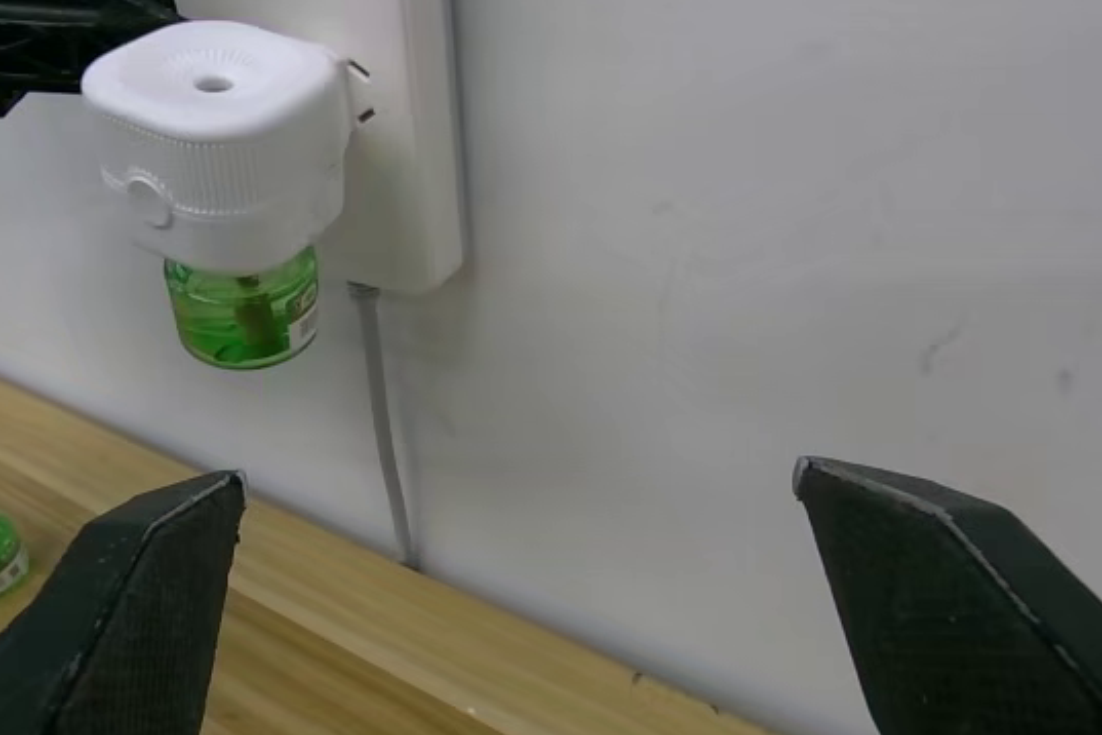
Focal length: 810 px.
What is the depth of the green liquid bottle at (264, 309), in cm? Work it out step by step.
Physical size ≈ 4.3 cm
Edges: (175, 319), (318, 304)
Apparent size = √((318 - 175)² + (319 - 304)²) = 144 px
Depth = focal length × physical size / apparent size = 810 × 4.3 / 144 = 24.2 cm
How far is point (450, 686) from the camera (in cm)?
33.8
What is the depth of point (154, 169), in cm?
19.0
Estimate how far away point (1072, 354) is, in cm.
20.2
